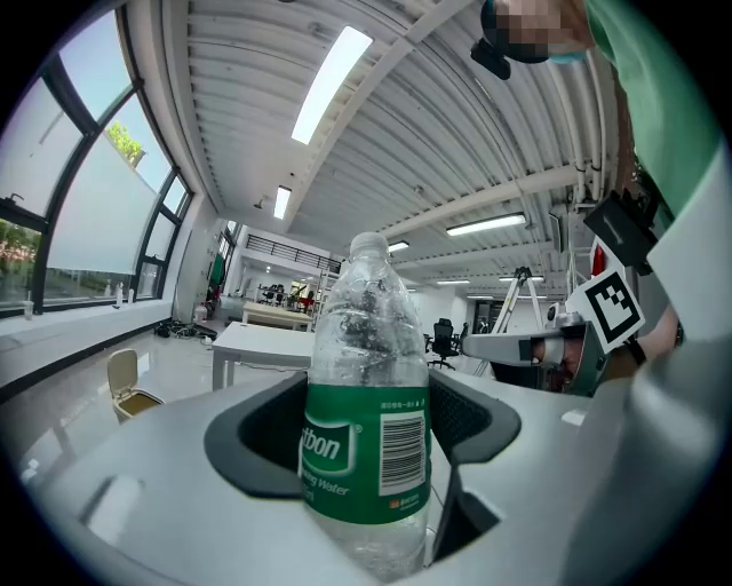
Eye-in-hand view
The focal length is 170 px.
What's the distance from my viewpoint to point column 412, row 157? Answer in m.
1.63 meters.

Depth of point column 251, row 244 from the viewer? Answer in m.
4.56 meters.

is point column 495, row 188 closer than 0.68 meters to the camera
Return a boolean.
False

What's the length of the vector from point column 251, row 244 to point column 495, row 188? Answer in m.
5.81 meters.

I'd like the distance from the camera to point column 436, row 196. Answer in m.
2.20 meters.

quick check: point column 260, row 239 or point column 422, row 176 closer to cam?
Point column 422, row 176.

More than 3 meters between the camera and point column 254, row 276? Return a boolean.
True

